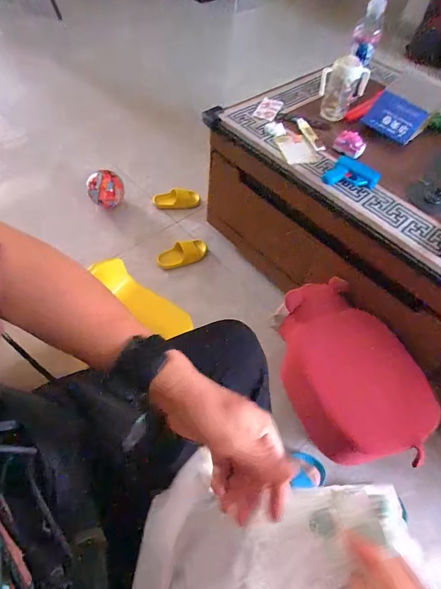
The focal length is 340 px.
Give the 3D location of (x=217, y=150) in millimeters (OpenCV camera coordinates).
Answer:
(-8, -369, 865)

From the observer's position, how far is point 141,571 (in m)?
0.34

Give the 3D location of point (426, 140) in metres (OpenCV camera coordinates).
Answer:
(0.518, -0.387, 0.844)

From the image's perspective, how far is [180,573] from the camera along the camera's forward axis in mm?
337

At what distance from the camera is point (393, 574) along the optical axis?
0.21 metres

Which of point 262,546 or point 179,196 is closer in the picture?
point 262,546

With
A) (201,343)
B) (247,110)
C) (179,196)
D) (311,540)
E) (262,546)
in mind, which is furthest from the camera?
(179,196)

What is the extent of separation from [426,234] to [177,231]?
2.496 feet

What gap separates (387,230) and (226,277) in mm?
557

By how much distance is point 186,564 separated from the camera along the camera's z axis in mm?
342

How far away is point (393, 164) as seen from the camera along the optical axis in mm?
844

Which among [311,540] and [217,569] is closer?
[311,540]

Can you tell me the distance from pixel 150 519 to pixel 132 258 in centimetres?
92.9

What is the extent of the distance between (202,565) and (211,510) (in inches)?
1.95

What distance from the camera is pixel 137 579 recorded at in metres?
0.33

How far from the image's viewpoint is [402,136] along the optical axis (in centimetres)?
84.2

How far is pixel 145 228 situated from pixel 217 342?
0.77 m

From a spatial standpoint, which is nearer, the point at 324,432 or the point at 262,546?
the point at 262,546

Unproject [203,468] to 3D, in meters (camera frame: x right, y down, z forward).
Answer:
(-0.021, 0.213, 0.411)

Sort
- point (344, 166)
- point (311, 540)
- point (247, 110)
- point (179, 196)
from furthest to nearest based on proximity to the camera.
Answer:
point (179, 196) → point (247, 110) → point (344, 166) → point (311, 540)

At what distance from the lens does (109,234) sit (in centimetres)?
119.6

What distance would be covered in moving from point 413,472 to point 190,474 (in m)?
0.65

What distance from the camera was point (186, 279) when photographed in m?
1.13
